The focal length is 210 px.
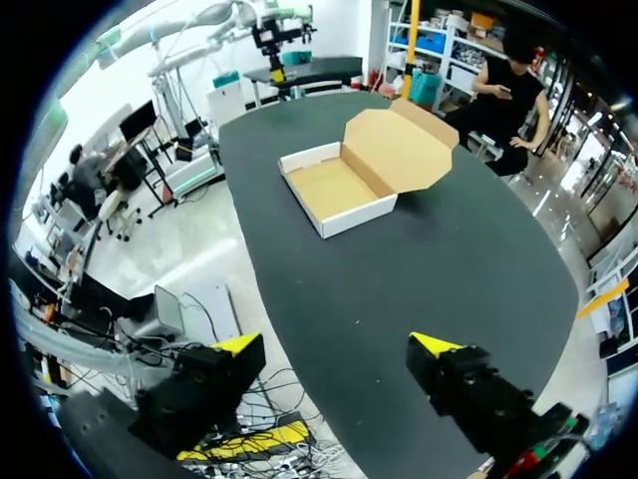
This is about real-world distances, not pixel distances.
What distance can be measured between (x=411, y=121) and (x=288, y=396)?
3.532 feet

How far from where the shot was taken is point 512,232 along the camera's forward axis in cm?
35.4

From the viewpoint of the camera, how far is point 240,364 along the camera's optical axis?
0.290ft

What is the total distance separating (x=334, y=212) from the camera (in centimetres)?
36.2

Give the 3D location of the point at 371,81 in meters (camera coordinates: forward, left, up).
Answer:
(2.603, -0.645, 2.993)

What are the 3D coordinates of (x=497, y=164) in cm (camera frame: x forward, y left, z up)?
(97.3, -109.9, 61.6)

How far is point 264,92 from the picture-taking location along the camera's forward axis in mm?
2493

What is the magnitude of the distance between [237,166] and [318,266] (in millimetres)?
353

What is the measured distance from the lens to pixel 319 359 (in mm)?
245

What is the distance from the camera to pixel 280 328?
265 mm

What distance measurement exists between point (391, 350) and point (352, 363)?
5.4cm

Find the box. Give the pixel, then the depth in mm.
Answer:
[339, 190], 390 mm

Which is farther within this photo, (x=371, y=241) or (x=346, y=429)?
(x=371, y=241)

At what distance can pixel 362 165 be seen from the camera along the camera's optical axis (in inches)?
15.24

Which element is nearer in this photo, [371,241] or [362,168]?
[371,241]

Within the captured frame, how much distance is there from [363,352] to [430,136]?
0.39 metres

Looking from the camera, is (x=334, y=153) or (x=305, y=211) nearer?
(x=305, y=211)

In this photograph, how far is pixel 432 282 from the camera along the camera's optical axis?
0.973ft
